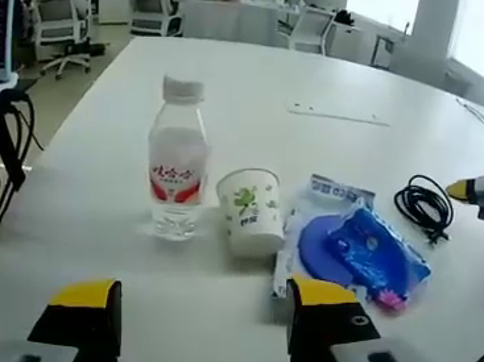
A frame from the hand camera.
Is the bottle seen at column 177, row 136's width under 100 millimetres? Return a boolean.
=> true
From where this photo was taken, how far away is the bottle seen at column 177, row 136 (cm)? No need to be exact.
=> It's about 21 centimetres away.
